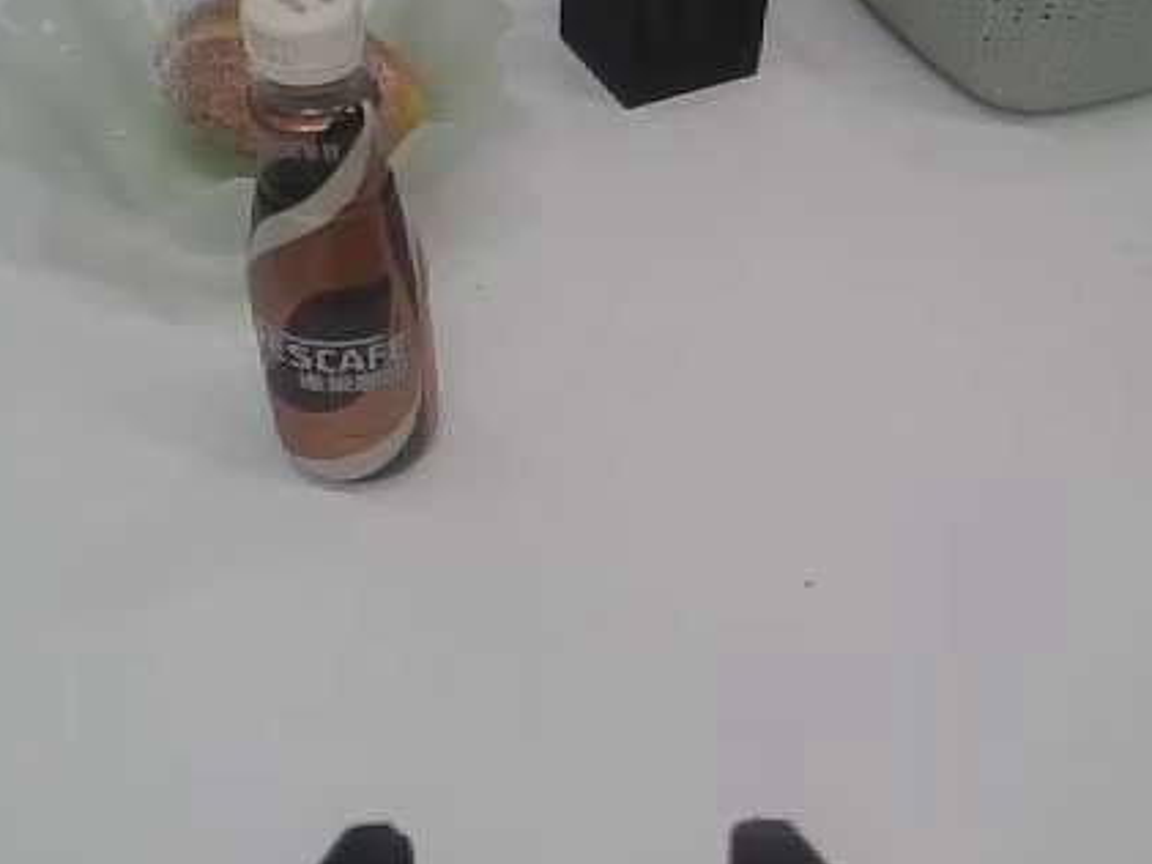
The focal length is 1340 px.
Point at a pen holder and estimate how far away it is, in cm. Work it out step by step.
Pixel: (666, 23)
Opposite edges: (562, 30), (762, 30)
Span in the image = 762 - 562 = 200 px
Actual span ≈ 9.5 cm
Depth = focal length · actual span / span in the image = 1340 · 9.5 / 200 = 63.6 cm
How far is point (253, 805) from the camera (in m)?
0.393
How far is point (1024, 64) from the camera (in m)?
0.594
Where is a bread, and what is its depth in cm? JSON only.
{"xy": [198, 61], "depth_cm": 54.9}
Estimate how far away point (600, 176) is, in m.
0.589
